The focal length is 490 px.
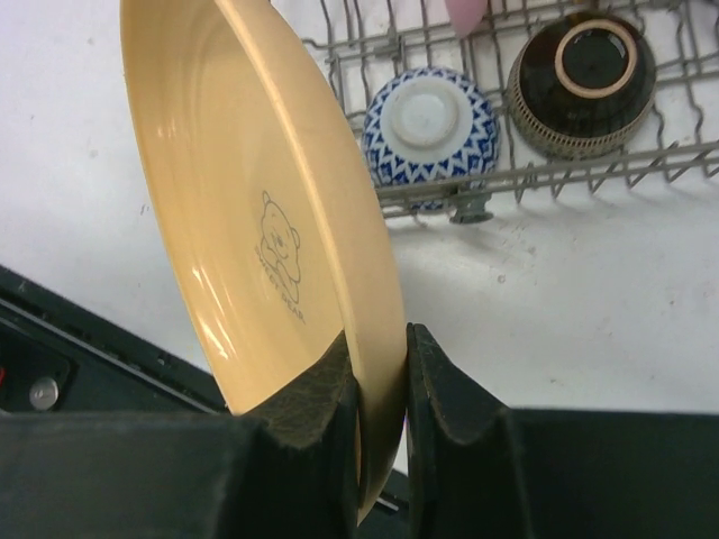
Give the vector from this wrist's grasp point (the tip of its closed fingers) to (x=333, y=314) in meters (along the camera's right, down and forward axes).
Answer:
(-0.016, -0.003, 0.013)

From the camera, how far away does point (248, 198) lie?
0.648 ft

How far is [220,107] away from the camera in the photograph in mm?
189

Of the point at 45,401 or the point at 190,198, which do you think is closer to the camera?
the point at 190,198

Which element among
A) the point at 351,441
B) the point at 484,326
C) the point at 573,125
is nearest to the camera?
the point at 351,441

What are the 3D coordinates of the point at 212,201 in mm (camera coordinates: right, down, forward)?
(-66, -31, 227)

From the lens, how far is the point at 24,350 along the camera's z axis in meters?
0.485

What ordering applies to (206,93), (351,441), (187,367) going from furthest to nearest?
(187,367) > (206,93) > (351,441)

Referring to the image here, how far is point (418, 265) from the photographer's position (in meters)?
0.409

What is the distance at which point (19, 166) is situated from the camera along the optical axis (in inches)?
20.47

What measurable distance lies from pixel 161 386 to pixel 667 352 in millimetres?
430

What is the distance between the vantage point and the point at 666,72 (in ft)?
1.232

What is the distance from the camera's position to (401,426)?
115mm

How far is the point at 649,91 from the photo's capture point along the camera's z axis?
0.334 metres

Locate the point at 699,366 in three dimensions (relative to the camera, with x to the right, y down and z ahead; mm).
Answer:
(257, 74, 349)

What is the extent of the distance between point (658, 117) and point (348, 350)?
383 mm

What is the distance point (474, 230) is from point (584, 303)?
0.105m

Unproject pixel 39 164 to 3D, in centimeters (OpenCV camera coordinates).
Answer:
(-32.3, -10.7, 51.4)

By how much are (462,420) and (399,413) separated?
4.0 centimetres

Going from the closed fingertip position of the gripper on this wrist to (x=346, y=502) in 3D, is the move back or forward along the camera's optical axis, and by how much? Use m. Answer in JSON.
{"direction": "back", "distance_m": 0.067}

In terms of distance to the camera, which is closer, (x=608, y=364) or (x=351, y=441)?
(x=351, y=441)

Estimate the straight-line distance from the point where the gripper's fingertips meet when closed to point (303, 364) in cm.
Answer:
6.0

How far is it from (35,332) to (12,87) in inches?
10.30

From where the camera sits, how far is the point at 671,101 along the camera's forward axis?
14.64 inches

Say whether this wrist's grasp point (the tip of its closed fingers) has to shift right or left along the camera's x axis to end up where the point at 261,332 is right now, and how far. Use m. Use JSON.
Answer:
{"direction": "left", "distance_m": 0.053}

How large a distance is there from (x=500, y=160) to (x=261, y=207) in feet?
0.895
